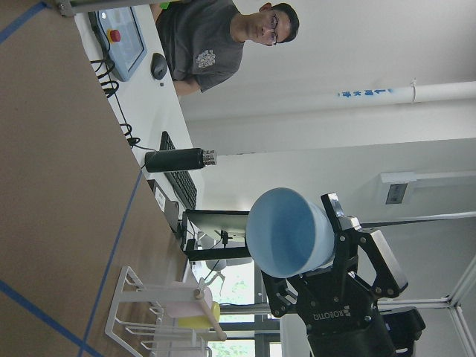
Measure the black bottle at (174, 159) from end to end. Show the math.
True size ≈ 22.9 cm
Opposite edges: (145, 162), (216, 157)
Size in pixels = √((216 − 145)² + (162 − 157)²) = 71 px
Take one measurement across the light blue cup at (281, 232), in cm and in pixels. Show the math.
True size ≈ 7.4 cm
Opposite edges: (247, 244), (326, 218)
Size in pixels = √((326 − 247)² + (244 − 218)²) = 83 px
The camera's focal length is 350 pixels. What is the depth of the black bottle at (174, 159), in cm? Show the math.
Distance from the camera = focal length × true size / size in pixels = 350 × 22.9 / 71 = 112.9 cm
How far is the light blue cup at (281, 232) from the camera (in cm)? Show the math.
Distance from the camera = focal length × true size / size in pixels = 350 × 7.4 / 83 = 31.2 cm
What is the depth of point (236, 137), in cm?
256.9
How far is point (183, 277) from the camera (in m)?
1.081
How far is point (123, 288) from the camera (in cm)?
68.0
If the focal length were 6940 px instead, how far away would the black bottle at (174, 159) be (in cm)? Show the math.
Distance from the camera = focal length × true size / size in pixels = 6940 × 22.9 / 71 = 2238.4 cm
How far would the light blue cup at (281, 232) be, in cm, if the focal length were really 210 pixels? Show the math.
Distance from the camera = focal length × true size / size in pixels = 210 × 7.4 / 83 = 18.7 cm
